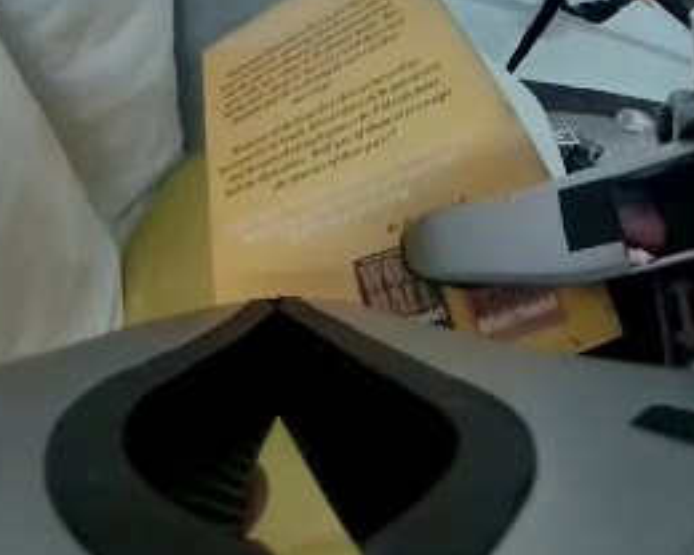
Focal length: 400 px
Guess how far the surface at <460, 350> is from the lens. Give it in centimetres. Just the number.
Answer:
9.4
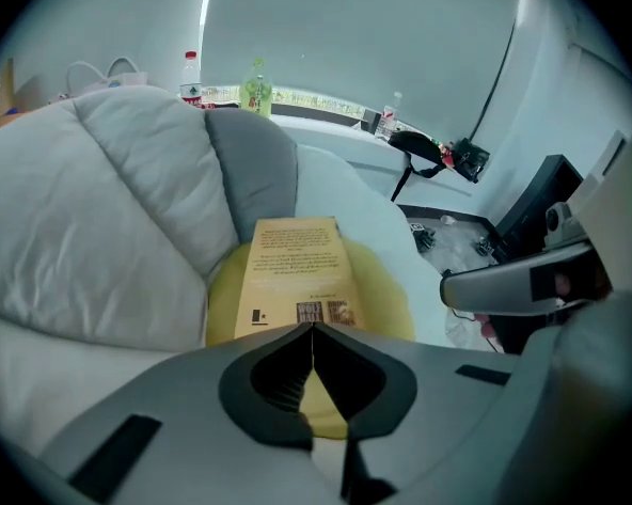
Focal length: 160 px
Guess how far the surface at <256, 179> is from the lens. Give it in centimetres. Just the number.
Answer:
30.1
